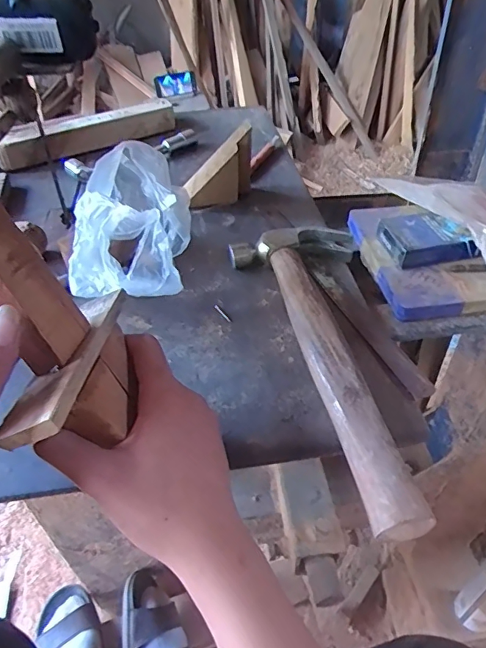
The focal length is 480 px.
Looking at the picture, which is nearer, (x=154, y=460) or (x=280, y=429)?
(x=154, y=460)

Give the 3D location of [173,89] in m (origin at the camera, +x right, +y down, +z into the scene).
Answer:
(-0.344, -1.155, 2.340)

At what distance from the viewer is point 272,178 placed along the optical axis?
658 mm

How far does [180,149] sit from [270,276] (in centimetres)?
35.8

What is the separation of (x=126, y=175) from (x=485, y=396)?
51.9cm

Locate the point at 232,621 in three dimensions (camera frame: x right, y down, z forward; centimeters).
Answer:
(-0.5, 15.5, 24.7)

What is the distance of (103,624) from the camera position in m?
0.861

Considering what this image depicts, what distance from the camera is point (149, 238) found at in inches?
15.80

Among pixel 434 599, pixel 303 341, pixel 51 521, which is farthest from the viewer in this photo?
pixel 434 599

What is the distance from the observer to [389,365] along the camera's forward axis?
0.393 m

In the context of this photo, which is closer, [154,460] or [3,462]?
[154,460]

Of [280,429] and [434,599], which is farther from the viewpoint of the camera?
[434,599]

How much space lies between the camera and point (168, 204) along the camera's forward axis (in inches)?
18.78

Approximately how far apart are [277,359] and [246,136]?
0.303 meters

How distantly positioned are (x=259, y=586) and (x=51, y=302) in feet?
0.643

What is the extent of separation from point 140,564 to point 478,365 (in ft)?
2.018

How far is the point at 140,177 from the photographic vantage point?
0.514 m

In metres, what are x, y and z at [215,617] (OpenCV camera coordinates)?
(-0.015, 0.154, 0.249)

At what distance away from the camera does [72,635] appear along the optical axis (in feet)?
2.601

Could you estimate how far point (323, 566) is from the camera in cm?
63.4

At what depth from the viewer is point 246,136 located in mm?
565

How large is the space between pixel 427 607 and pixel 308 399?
0.777 m

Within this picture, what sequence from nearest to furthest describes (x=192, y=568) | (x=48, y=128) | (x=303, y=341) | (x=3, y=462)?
(x=192, y=568)
(x=3, y=462)
(x=303, y=341)
(x=48, y=128)
